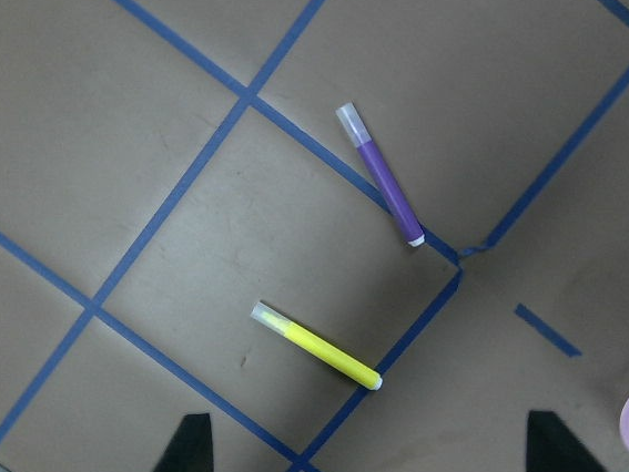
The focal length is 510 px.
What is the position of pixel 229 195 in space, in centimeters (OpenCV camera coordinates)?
(-7.5, -3.5, 45.2)

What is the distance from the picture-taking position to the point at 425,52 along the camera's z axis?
422 millimetres

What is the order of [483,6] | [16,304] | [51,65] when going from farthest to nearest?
1. [16,304]
2. [51,65]
3. [483,6]

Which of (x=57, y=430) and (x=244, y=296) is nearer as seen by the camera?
(x=244, y=296)

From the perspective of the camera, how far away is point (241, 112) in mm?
440

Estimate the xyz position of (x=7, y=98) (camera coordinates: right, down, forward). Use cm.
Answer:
(-26.6, -12.0, 45.2)

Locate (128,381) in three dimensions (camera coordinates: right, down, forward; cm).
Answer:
(-17.3, 13.6, 48.5)

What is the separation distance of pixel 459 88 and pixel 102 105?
0.305m

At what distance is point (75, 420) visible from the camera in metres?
0.494

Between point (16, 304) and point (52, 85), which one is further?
point (16, 304)

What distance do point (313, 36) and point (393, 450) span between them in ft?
1.238

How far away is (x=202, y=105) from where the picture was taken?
0.442 metres

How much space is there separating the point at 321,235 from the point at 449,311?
0.133 meters

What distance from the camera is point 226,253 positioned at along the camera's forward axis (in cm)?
46.0

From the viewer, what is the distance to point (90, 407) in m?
0.491

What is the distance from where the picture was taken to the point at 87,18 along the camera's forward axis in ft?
1.435

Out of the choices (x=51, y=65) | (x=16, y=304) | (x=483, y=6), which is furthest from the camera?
(x=16, y=304)

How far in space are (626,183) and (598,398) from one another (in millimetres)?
194

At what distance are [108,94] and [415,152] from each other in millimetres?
268

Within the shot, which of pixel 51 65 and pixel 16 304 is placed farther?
pixel 16 304

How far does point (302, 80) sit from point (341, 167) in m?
0.080

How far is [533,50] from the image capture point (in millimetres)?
415

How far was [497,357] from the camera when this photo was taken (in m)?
0.456
